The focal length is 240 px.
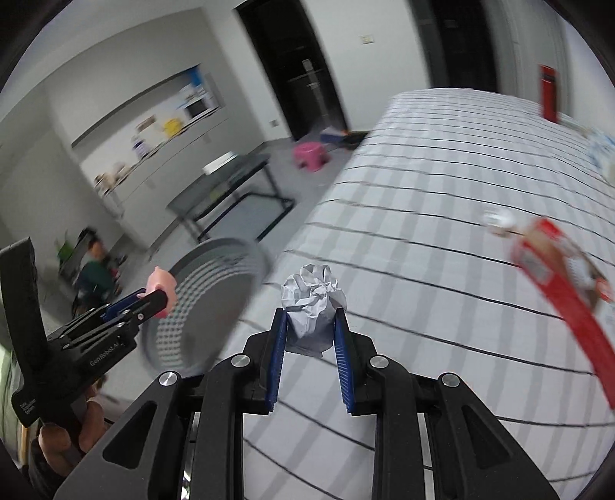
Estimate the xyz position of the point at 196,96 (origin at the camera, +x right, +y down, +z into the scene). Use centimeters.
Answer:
(-133.2, -195.7, 204.7)

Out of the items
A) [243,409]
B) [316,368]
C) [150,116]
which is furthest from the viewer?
[150,116]

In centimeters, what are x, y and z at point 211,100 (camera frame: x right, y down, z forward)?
(-112.7, -187.8, 209.2)

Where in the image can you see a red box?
(557,277)

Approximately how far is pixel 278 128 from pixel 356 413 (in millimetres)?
3180

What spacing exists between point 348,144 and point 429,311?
1736mm

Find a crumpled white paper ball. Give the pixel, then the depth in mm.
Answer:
(313, 304), 112 mm

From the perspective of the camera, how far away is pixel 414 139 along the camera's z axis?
371 mm

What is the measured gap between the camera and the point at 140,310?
151 millimetres

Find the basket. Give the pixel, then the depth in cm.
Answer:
(215, 292), 45.7 cm

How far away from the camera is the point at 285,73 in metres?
2.205

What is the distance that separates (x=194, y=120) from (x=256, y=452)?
9.449ft

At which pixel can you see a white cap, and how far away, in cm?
[500, 221], 19.7 cm

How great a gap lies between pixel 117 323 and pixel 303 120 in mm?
3207

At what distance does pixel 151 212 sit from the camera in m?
1.961

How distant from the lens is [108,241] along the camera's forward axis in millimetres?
2589

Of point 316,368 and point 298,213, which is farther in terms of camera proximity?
point 298,213

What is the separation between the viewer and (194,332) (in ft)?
1.402

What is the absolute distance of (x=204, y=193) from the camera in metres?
1.401

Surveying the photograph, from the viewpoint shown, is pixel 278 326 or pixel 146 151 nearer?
pixel 278 326

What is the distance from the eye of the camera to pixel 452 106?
45.7 cm

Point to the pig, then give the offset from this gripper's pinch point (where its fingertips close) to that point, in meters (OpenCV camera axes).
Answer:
(162, 283), offset (-0.138, -0.017, 0.060)
